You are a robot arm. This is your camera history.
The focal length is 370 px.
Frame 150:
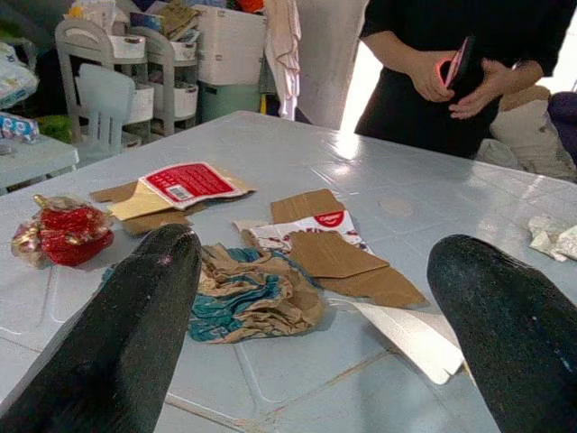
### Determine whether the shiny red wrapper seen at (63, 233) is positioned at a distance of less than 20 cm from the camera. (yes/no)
no

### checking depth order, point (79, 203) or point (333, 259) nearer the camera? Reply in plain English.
Closer: point (79, 203)

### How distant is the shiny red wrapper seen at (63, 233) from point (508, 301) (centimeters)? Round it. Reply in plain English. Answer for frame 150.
About 27 cm apart.

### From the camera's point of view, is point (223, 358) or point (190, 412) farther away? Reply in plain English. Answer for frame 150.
The more distant is point (223, 358).

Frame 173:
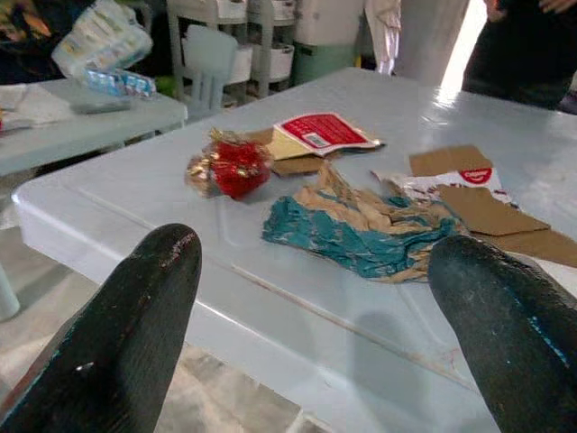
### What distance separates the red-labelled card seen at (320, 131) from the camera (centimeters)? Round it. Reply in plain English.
About 41 cm.

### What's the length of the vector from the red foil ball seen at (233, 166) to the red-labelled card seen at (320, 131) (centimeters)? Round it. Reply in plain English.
Roughly 17 cm in a straight line.

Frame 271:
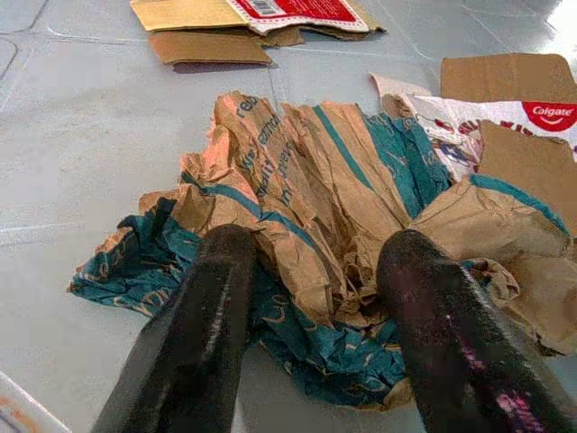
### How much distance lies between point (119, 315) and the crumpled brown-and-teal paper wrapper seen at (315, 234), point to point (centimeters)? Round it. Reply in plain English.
6 cm

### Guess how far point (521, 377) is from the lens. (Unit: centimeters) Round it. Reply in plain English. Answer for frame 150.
Roughly 7 cm from the viewpoint.

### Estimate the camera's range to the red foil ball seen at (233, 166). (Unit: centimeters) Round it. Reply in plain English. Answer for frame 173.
It's roughly 27 cm from the lens.

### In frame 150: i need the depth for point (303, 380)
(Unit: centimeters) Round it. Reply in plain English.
22 cm or so.

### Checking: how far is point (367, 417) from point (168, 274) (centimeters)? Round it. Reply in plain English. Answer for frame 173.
Roughly 14 cm in a straight line.

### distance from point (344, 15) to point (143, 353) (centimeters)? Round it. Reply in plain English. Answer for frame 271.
Roughly 23 cm.

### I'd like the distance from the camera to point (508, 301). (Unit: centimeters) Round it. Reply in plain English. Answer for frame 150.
Point (508, 301) sits about 7 cm away.

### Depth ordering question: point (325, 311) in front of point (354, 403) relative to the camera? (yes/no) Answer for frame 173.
no

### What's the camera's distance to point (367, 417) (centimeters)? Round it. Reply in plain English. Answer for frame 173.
About 17 cm from the camera.

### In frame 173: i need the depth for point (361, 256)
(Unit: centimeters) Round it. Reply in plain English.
Estimated at 23 cm.

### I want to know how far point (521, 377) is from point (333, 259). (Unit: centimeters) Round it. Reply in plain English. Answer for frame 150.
Approximately 26 cm.

